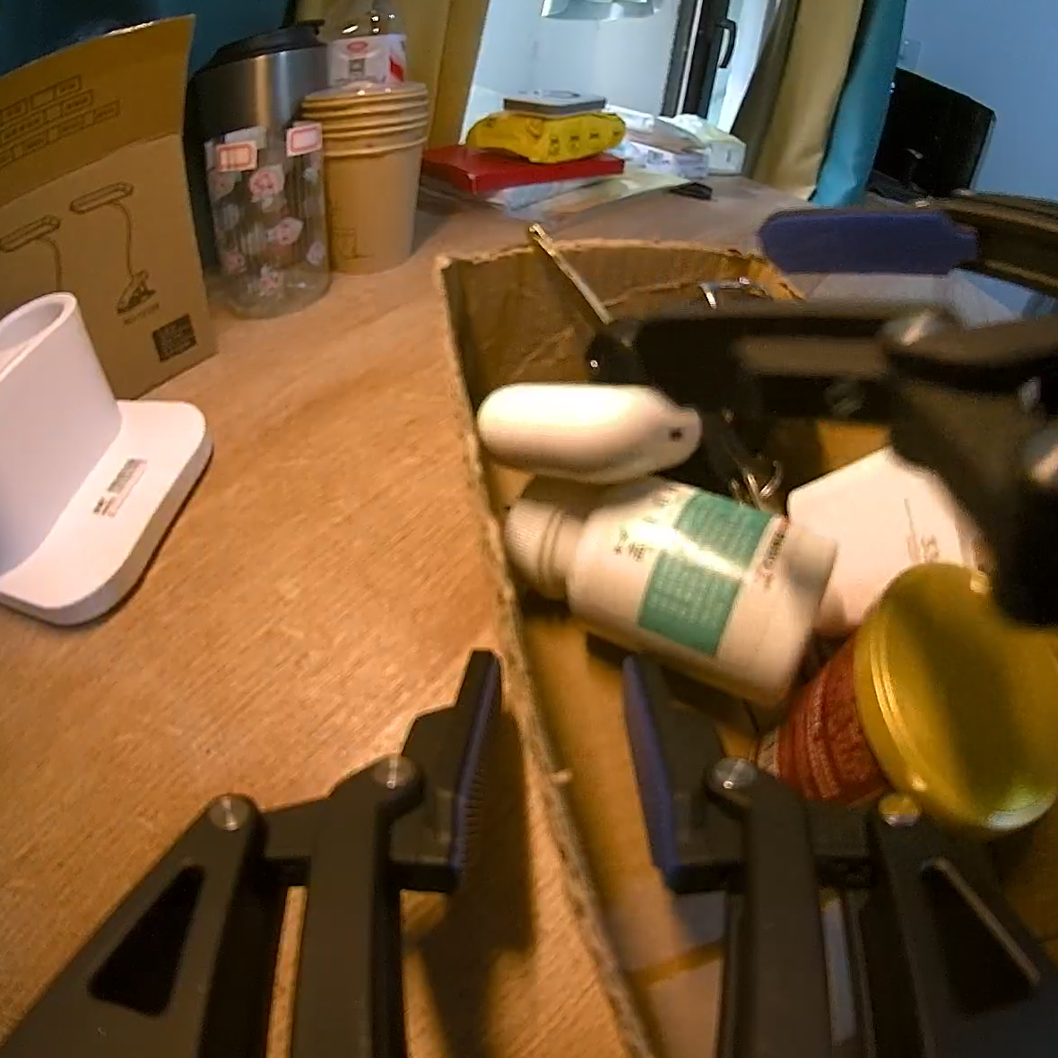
<question>In the camera view, does sliding the gold-lidded jar away from the floral bottle near (x=269, y=214) mean moving it left or right?</question>
<answer>Right</answer>
<question>Would nudging the camera rightward bring the gold-lidded jar closer to the middle of the view?</question>
<answer>Yes</answer>
<question>Between saying the floral bottle near (x=269, y=214) is on the photo's right and saying it is on the photo's left, which is the mistake, the first or the second?</question>
<answer>The first</answer>
